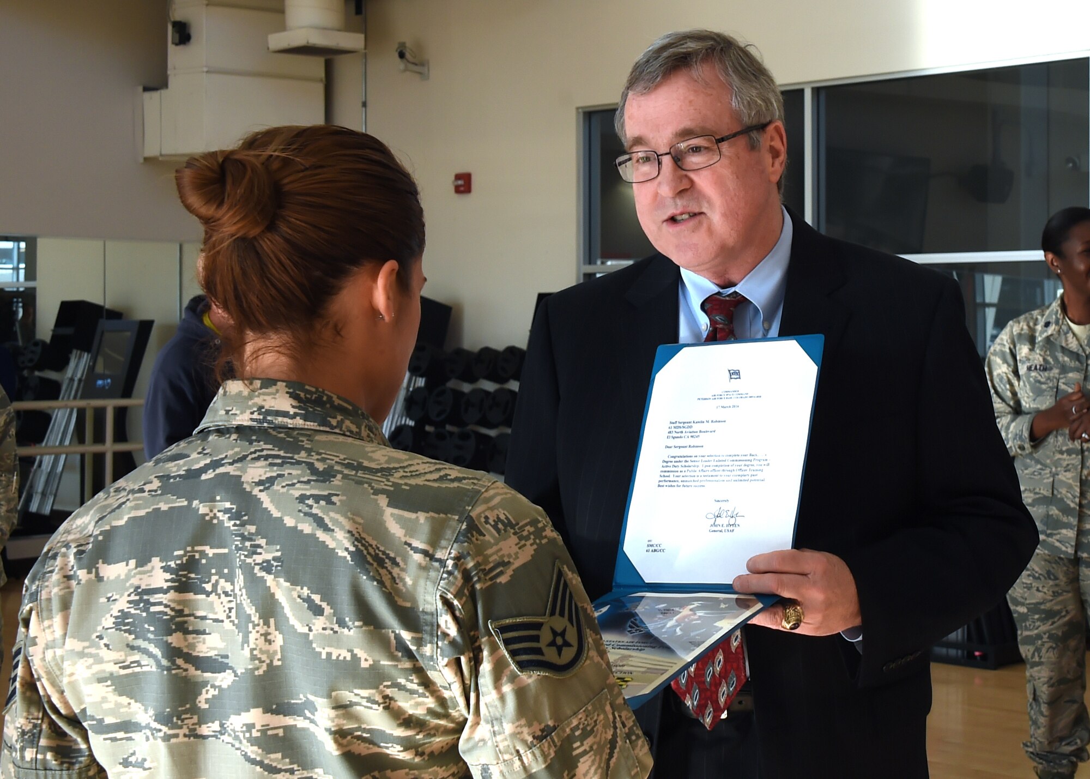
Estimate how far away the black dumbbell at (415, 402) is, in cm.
782.8
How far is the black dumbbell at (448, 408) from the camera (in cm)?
774.2
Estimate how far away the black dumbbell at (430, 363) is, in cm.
778.9
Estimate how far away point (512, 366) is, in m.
7.602
